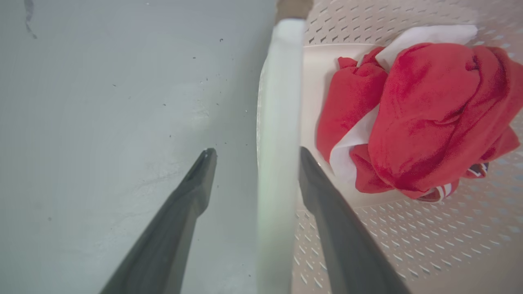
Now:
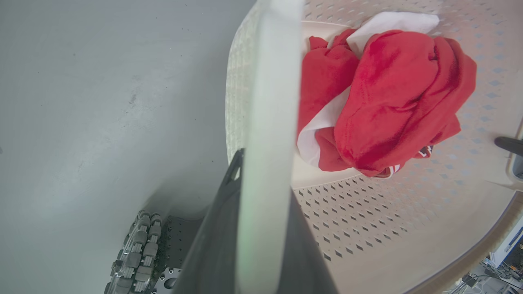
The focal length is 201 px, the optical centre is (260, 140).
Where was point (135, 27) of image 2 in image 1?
[137, 148]
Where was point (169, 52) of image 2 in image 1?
hidden
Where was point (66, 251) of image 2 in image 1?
out of view
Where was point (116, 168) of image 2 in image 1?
out of view
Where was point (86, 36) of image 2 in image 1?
[77, 172]
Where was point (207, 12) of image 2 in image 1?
[241, 100]
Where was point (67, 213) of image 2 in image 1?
out of view
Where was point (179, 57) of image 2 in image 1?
hidden
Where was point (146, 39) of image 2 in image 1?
[157, 162]
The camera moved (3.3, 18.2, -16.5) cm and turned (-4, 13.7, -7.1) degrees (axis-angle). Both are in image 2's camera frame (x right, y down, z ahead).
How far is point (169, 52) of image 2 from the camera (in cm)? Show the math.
Same point in image 1: hidden, so can't triangulate
Depth ~ 38.3 cm
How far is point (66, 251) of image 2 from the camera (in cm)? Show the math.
Same point in image 1: out of view, so can't triangulate
Depth ~ 41.6 cm
